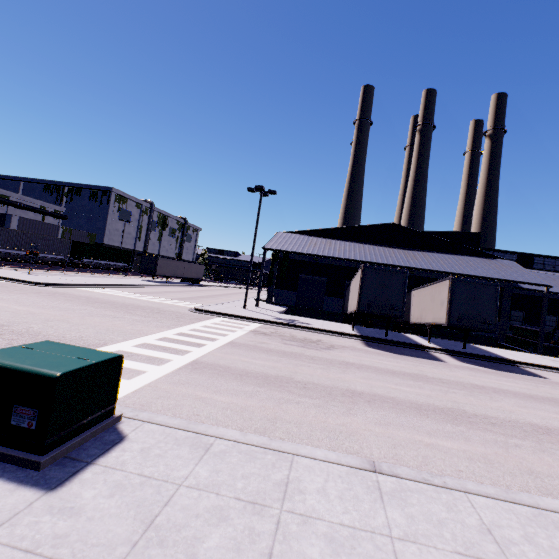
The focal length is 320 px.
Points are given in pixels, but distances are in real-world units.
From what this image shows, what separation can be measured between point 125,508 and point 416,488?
3.77 metres

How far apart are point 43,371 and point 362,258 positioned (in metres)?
26.5

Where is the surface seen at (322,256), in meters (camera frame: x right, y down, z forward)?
(3.87, -2.04, 28.29)

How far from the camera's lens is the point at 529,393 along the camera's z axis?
1220 cm

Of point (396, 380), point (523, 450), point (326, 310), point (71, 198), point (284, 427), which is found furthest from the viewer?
point (71, 198)

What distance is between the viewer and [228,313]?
2153cm

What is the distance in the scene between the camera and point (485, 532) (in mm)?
3877

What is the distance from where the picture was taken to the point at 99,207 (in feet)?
205

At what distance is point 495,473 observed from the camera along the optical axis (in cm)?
583

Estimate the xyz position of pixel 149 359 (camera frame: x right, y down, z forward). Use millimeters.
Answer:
(-3899, 2409, 9860)

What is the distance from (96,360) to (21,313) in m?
12.2

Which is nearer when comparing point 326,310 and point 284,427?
point 284,427

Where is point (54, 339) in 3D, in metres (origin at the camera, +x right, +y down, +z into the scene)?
(-7.22, 1.93, 10.60)

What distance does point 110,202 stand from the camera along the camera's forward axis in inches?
2424

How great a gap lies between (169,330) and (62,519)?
1163cm

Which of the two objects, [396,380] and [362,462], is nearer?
[362,462]

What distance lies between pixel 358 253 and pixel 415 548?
27418 millimetres

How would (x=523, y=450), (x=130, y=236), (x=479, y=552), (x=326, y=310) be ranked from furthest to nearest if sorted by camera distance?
(x=130, y=236) > (x=326, y=310) > (x=523, y=450) > (x=479, y=552)

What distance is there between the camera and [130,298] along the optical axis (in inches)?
963

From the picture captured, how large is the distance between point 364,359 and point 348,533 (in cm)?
1110

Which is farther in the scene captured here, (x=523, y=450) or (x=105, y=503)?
(x=523, y=450)

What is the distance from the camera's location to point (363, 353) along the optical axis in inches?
615

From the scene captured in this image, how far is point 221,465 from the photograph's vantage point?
4.54 m
